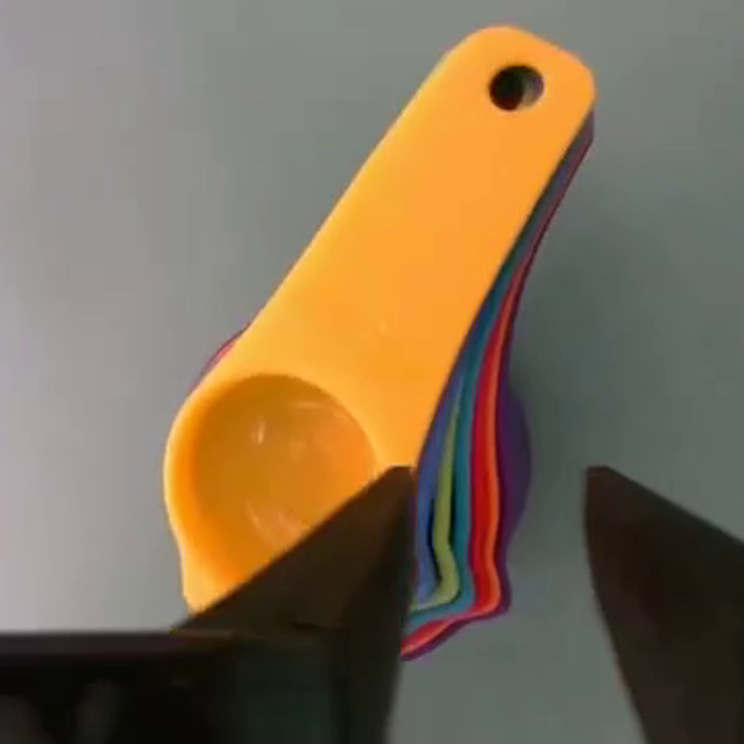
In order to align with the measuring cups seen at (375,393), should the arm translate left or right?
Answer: Confirmed: left.
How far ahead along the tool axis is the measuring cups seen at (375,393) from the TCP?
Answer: 1.1 cm.
